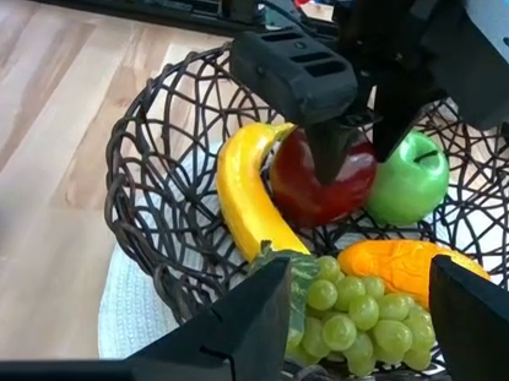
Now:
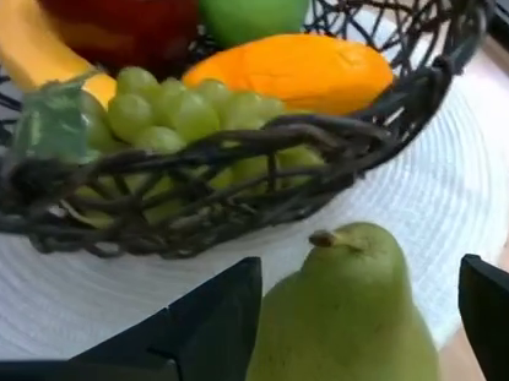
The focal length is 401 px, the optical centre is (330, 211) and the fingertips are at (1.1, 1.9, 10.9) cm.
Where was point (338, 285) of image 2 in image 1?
out of view
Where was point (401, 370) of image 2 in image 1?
out of view
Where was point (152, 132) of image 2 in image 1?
[340, 323]
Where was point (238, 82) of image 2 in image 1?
[385, 272]
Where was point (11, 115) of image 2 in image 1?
[206, 223]
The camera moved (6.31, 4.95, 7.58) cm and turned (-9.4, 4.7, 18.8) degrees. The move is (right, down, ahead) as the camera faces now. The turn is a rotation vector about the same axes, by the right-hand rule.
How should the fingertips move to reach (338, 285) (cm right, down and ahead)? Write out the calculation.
Same point in image 1: out of view, so can't triangulate
Estimated depth ≈ 11.0 cm
Right of the camera = (x − centre x) × depth ÷ focal length = (338 − 330) × 11.0 ÷ 401 = 0.2 cm
Down from the camera = (y − centre y) × depth ÷ focal length = (285 − 211) × 11.0 ÷ 401 = 2.0 cm
Offset = (right, down, depth) − fingertips = (0.2, 2.0, 11.0) − (1.1, 1.9, 10.9) = (-0.9, 0.1, 0.1) cm
Between the fingers? yes
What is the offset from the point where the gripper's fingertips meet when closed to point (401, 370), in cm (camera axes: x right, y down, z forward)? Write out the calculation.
Same point in image 1: out of view, so can't triangulate
Estimated depth ≈ 12.0 cm
Right of the camera = (x − centre x) × depth ÷ focal length = (401 − 330) × 12.0 ÷ 401 = 2.1 cm
Down from the camera = (y − centre y) × depth ÷ focal length = (370 − 211) × 12.0 ÷ 401 = 4.8 cm
Offset = (right, down, depth) − fingertips = (2.1, 4.8, 12.0) − (1.1, 1.9, 10.9) = (1.0, 2.9, 1.1) cm
Between the fingers? no
